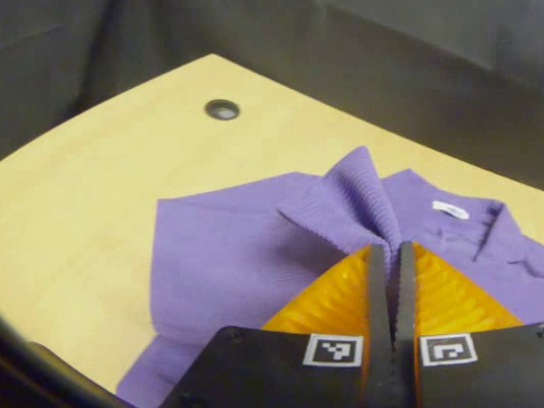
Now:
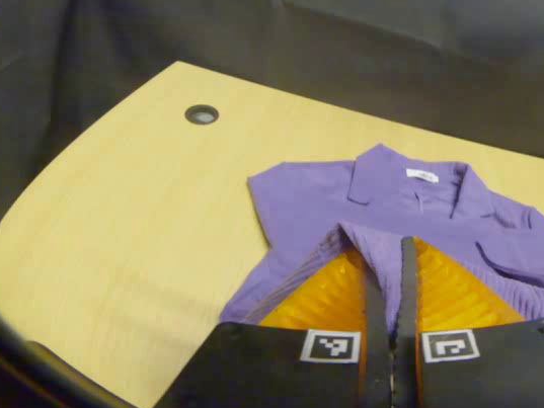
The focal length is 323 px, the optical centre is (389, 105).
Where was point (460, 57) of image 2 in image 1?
[511, 82]
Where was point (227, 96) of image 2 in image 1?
[253, 95]
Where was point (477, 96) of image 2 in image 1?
[524, 128]
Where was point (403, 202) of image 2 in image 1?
[423, 237]
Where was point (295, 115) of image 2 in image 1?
[321, 126]
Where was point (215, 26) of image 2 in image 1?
[254, 23]
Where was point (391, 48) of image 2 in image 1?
[437, 64]
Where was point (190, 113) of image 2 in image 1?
[211, 107]
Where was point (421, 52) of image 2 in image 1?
[469, 72]
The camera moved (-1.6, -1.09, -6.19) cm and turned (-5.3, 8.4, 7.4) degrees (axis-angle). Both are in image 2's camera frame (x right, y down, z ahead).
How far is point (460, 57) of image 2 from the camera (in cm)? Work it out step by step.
In image 1: (511, 82)
Lens distortion: too large to triangulate
Depth by eye ≈ 60.9 cm
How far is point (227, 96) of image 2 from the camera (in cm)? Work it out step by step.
In image 1: (253, 95)
Lens distortion: too large to triangulate
Depth by eye ≈ 57.2 cm
